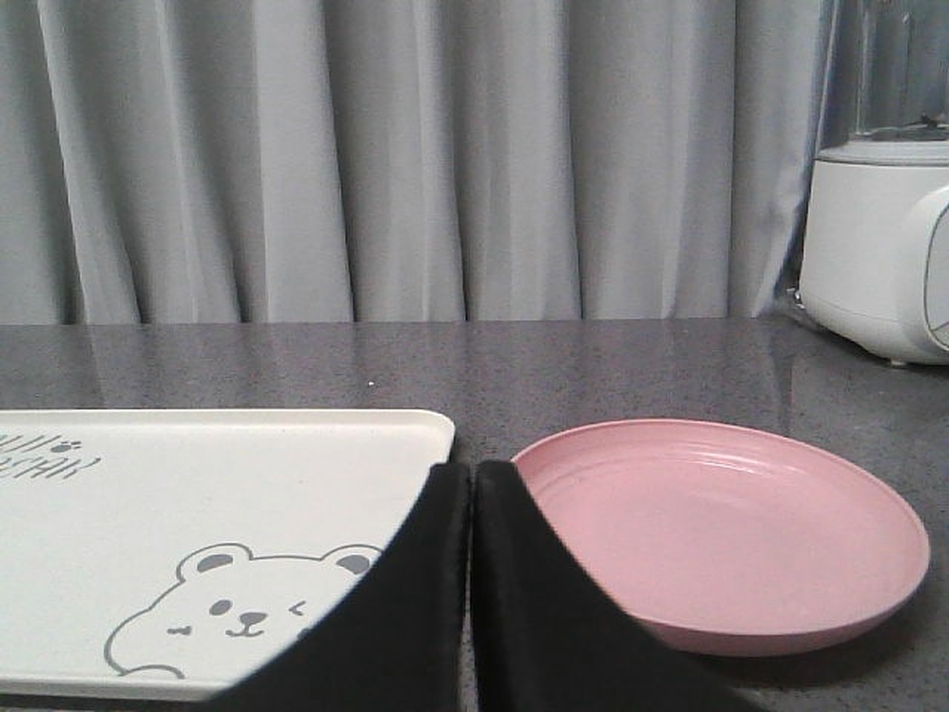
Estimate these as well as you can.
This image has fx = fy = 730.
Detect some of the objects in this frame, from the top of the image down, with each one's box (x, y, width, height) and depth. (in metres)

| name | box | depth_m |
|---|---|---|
| gray curtain | [0, 0, 833, 323] | 0.803 |
| white kitchen appliance | [799, 0, 150, 363] | 0.596 |
| white cutting board | [0, 409, 454, 291] | 0.373 |
| pink plate | [515, 420, 415, 236] | 0.366 |

